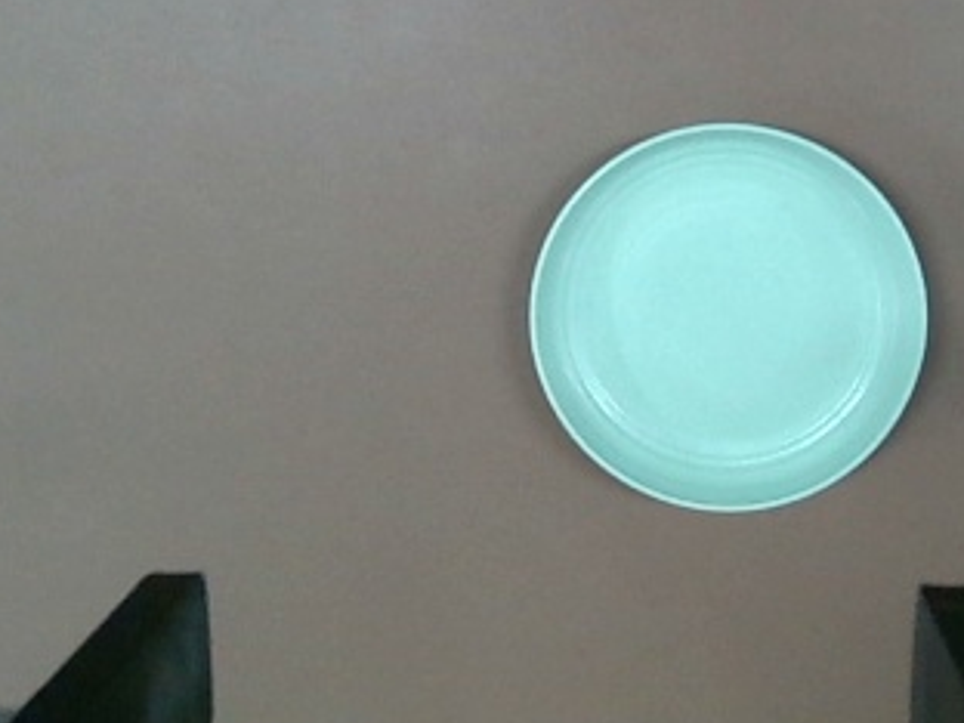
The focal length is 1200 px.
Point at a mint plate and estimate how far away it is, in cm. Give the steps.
Position in the image: (724, 319)
Endpoints: (529, 318), (928, 318)
Size in pixels = 928 - 529 = 399 px
Actual size ≈ 20.0 cm
Distance = focal length * actual size / size in pixels = 1200 * 20.0 / 399 = 60.2 cm
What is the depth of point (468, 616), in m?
0.66
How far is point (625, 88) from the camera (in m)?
0.62
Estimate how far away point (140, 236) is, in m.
0.64
